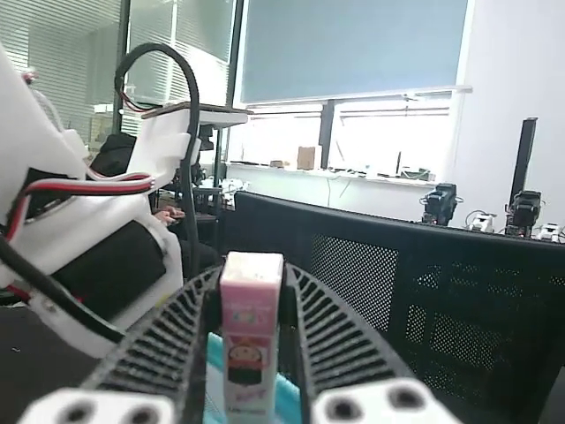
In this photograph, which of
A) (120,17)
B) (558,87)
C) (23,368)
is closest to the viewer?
(23,368)

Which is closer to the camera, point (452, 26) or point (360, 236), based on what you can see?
point (360, 236)

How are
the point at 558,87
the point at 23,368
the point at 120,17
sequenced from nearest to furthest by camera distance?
the point at 23,368 < the point at 558,87 < the point at 120,17

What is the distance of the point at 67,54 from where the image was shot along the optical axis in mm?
2738

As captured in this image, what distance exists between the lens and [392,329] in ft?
1.691

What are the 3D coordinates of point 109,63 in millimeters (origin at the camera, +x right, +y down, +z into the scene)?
(-1208, -1051, 2891)

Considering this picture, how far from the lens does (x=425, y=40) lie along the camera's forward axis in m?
2.464

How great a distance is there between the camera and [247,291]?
119 mm

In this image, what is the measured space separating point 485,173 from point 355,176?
85.3cm

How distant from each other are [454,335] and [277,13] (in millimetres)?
3187

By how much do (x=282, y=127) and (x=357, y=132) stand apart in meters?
0.709

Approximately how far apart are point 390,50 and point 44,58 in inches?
90.11

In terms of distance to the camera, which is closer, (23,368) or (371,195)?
(23,368)

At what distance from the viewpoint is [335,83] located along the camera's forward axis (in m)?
2.890

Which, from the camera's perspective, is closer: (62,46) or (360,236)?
(360,236)

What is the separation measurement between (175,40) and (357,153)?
1.675m

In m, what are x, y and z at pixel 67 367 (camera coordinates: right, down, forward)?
(-0.233, 0.175, 0.444)

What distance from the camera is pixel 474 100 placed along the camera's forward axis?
231.3 centimetres

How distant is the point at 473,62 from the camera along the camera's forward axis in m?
2.298

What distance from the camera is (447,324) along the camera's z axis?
47.7cm

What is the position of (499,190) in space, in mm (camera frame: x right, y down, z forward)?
(1216, -104, 2207)

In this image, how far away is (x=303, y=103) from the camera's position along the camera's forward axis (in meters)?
3.117

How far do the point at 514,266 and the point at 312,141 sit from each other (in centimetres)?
276.7
